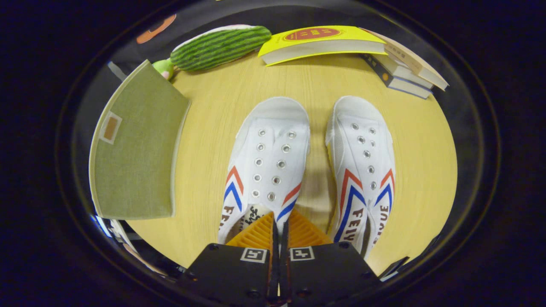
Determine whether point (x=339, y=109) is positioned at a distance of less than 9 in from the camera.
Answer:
yep
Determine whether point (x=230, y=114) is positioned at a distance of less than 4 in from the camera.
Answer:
nope
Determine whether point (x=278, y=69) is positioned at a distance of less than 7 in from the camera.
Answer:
nope
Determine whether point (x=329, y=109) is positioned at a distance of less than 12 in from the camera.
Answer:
yep
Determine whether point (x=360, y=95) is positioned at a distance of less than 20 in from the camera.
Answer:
yep
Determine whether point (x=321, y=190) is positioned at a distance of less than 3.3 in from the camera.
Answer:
nope
